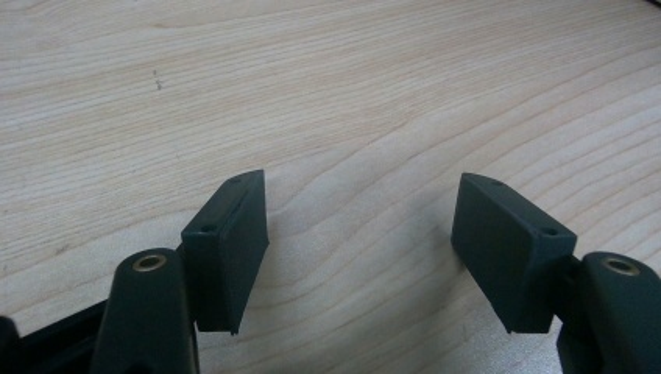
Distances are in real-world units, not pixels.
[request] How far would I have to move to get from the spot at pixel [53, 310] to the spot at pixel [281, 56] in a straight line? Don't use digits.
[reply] Twelve centimetres.
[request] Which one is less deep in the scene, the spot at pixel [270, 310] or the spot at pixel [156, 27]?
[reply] The spot at pixel [270, 310].
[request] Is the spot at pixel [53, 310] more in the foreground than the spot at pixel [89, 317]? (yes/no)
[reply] No.
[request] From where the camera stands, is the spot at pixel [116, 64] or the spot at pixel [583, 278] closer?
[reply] The spot at pixel [583, 278].
